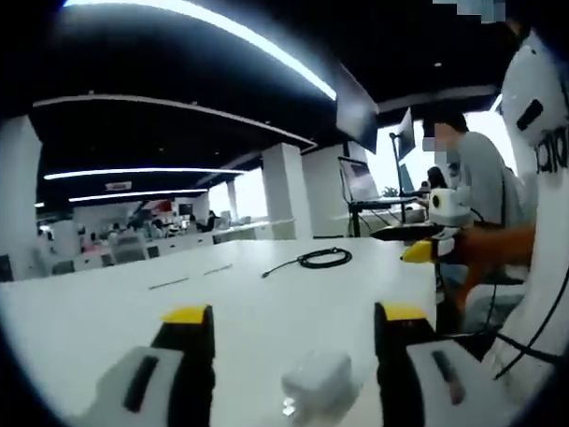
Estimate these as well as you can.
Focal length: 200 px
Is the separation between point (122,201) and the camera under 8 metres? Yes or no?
Yes.
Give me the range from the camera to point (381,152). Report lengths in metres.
Depth: 4.198 metres.
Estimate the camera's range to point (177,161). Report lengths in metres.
I'd say 4.436 metres.
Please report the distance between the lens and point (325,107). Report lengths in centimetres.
Roughly 348.8 centimetres.
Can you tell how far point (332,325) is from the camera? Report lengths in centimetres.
Roughly 21.7 centimetres.
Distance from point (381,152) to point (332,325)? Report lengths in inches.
It's about 191.7 inches.
